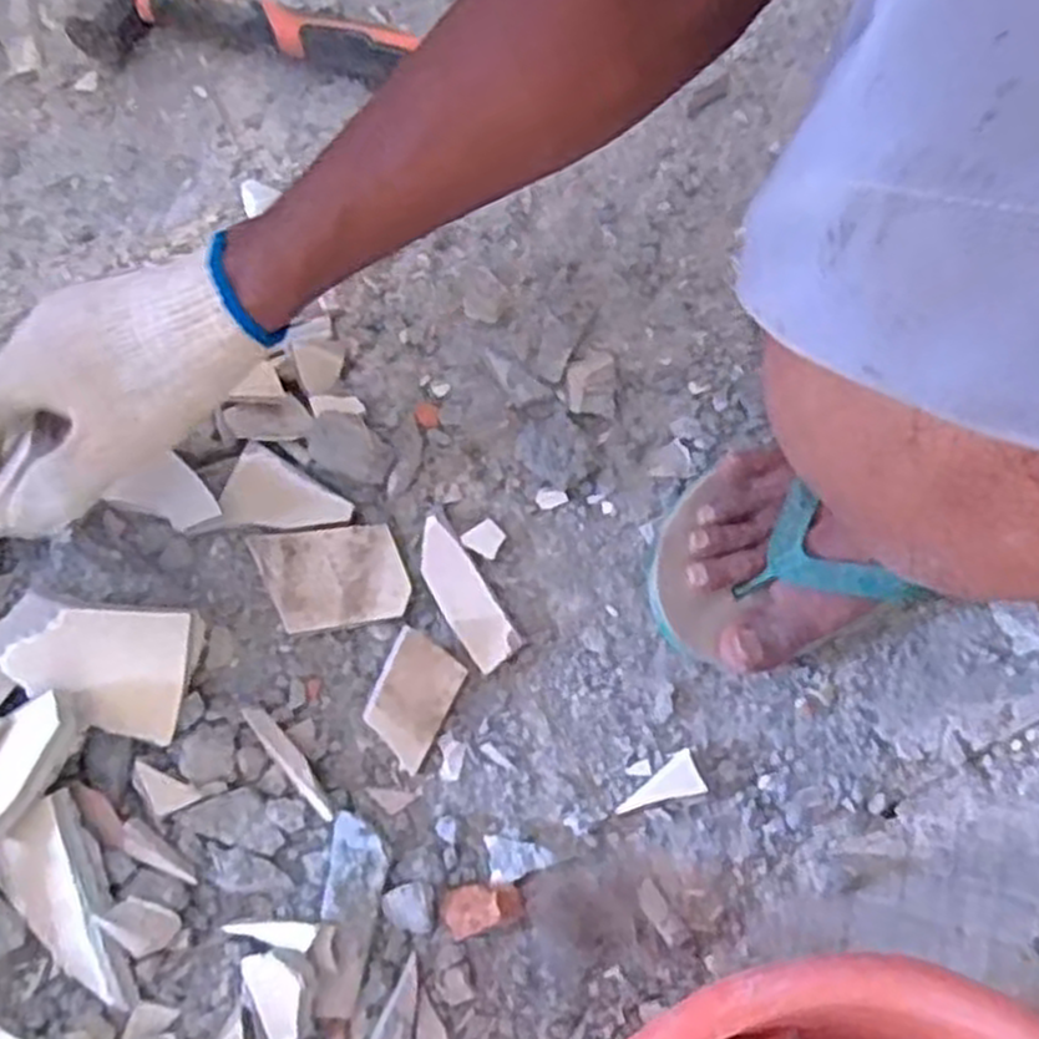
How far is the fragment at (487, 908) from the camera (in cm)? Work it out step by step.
Endpoints: (441, 919), (521, 891)
Real size ≈ 4.2 cm
Size in pixels = sqrt((521 - 441)^2 + (919 - 891)^2) = 85 px
Focal length ≈ 990 px
Depth = focal length * real size / size in pixels = 990 * 4.2 / 85 = 48.9 cm
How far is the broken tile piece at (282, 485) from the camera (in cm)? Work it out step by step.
Endpoints: (195, 525), (351, 520)
Real size ≈ 8.9 cm
Size in pixels = sqrt((351 - 195)^2 + (525 - 520)^2) = 156 px
Depth = focal length * real size / size in pixels = 990 * 8.9 / 156 = 56.5 cm
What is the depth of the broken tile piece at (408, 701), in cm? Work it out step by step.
Endpoints: (453, 657), (399, 766)
Real size ≈ 6.5 cm
Size in pixels = sqrt((453 - 399)^2 + (766 - 657)^2) = 122 px
Depth = focal length * real size / size in pixels = 990 * 6.5 / 122 = 52.7 cm
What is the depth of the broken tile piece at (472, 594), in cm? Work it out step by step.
Endpoints: (424, 521), (510, 657)
Real size ≈ 8.8 cm
Size in pixels = sqrt((510 - 424)^2 + (657 - 521)^2) = 161 px
Depth = focal length * real size / size in pixels = 990 * 8.8 / 161 = 54.1 cm
